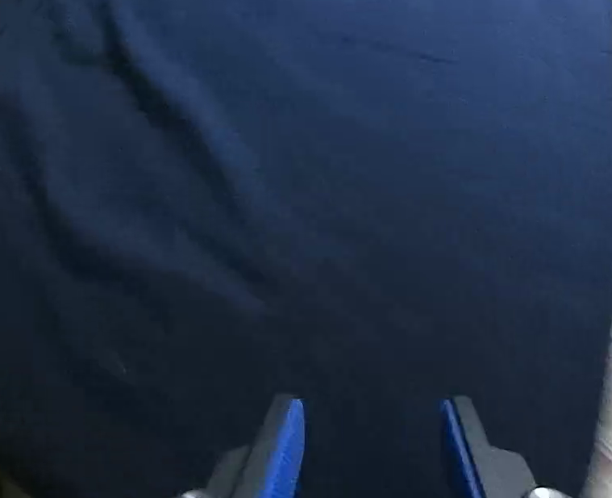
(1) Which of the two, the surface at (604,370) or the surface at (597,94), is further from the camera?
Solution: The surface at (597,94).
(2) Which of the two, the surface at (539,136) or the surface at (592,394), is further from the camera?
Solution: The surface at (539,136).
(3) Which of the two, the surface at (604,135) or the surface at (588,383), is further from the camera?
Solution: The surface at (604,135).
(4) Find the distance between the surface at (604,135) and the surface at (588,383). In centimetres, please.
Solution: Roughly 10.3 centimeters.
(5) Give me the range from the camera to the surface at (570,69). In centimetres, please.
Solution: Roughly 18.8 centimeters.
